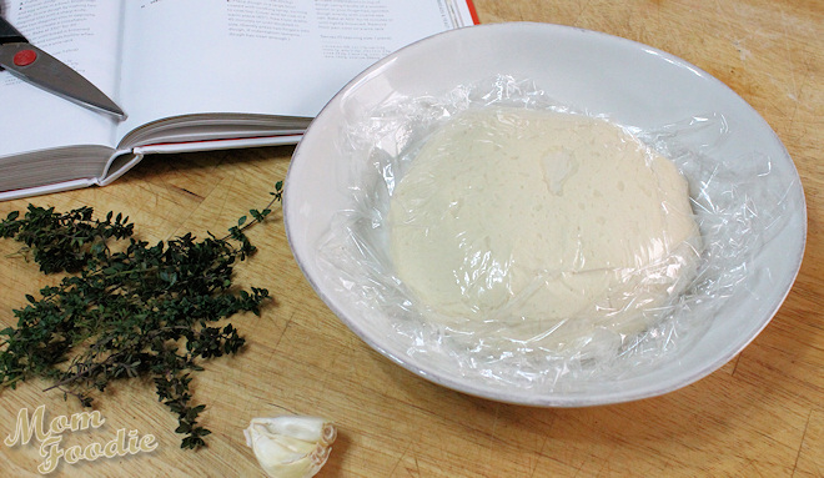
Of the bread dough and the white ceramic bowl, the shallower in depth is the bread dough.
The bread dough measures 159 millimetres across.
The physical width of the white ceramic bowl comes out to 294 millimetres.
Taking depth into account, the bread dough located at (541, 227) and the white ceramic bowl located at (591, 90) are 137 millimetres apart.
